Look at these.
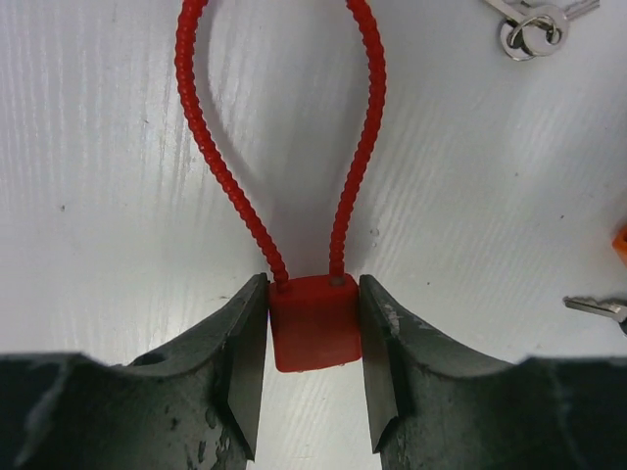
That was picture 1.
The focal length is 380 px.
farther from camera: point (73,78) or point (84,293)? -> point (84,293)
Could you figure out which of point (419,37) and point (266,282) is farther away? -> point (266,282)
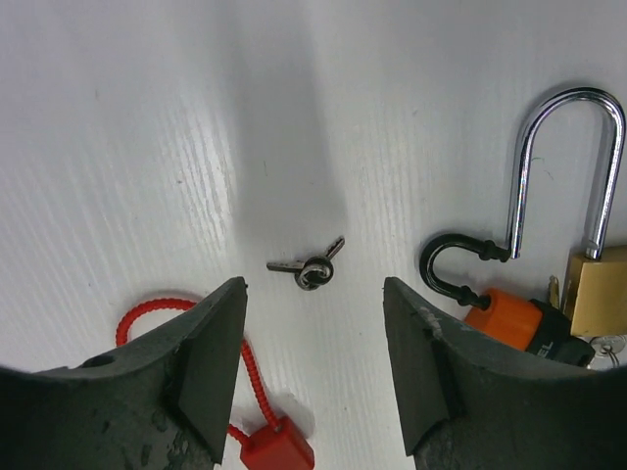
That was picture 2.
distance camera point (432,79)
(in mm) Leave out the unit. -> 158
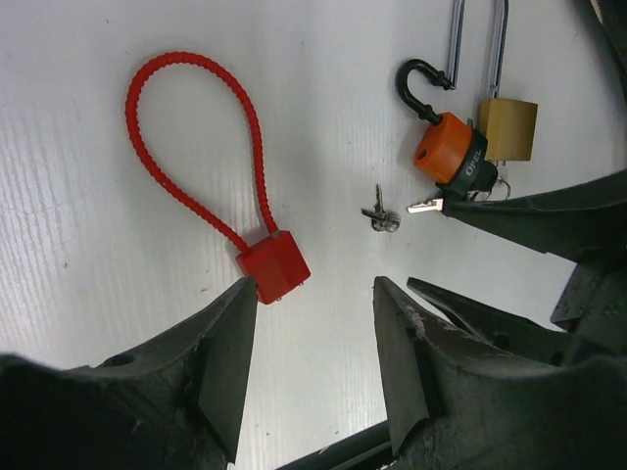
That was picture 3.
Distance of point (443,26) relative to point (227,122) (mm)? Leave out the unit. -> 163
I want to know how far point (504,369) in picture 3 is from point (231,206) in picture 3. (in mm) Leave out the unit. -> 175
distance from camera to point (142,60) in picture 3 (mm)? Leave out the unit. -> 177
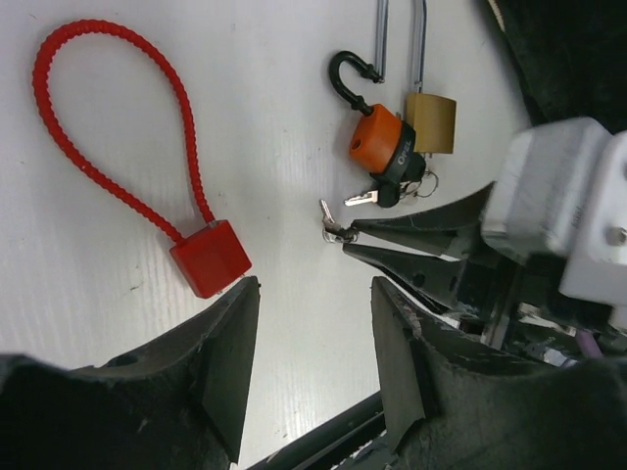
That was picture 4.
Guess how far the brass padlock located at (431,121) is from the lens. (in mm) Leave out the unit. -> 303
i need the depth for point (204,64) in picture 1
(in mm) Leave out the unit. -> 121
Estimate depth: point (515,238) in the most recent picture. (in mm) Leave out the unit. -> 109
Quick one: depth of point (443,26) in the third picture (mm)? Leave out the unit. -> 254
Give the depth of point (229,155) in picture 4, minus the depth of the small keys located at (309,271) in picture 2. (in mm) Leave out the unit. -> 29
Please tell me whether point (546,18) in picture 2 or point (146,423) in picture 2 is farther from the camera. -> point (546,18) in picture 2
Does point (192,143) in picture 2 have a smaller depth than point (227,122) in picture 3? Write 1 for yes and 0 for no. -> 1
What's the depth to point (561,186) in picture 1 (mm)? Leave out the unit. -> 146
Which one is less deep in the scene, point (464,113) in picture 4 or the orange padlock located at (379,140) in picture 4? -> orange padlock located at (379,140) in picture 4
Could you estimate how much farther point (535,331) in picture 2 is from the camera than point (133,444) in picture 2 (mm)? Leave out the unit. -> 126
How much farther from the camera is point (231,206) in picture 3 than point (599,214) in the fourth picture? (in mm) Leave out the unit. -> 117
